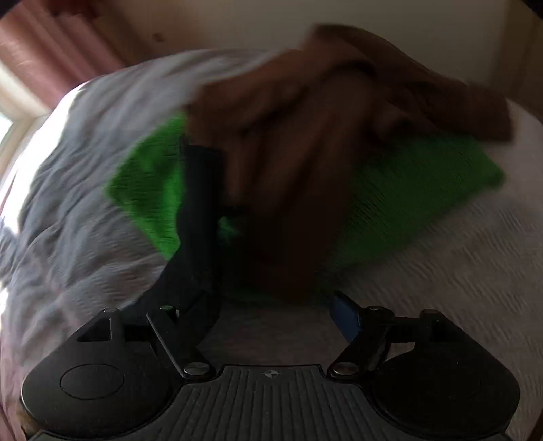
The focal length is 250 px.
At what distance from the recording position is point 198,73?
1.187 feet

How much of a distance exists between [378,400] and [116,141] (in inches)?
18.80

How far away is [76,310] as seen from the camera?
0.877 feet

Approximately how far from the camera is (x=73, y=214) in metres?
0.34

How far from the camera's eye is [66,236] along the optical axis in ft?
1.10

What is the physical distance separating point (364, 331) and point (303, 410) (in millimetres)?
40

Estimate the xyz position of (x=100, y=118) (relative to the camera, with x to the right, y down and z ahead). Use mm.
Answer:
(-373, -249, 407)

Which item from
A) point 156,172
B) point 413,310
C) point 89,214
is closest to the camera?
point 413,310

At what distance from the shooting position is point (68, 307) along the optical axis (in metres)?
0.28

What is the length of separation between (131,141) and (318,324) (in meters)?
0.38

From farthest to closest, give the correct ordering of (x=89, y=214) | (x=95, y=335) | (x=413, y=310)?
(x=89, y=214)
(x=413, y=310)
(x=95, y=335)

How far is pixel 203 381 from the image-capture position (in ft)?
0.18

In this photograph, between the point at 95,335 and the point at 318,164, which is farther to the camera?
the point at 318,164

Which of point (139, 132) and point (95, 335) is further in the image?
point (139, 132)

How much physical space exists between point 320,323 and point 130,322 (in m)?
0.16

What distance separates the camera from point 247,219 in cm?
18.1

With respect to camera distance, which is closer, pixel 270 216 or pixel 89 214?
pixel 270 216

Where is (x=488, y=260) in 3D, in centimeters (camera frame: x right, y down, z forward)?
(18.6, 2.3, 15.8)

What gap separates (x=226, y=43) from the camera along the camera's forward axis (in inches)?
42.81

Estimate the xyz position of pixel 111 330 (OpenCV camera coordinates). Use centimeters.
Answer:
(-5.6, 3.3, 6.9)

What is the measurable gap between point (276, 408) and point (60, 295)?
431mm

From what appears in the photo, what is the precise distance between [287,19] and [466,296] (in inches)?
49.18

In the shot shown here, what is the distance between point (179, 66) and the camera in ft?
1.25
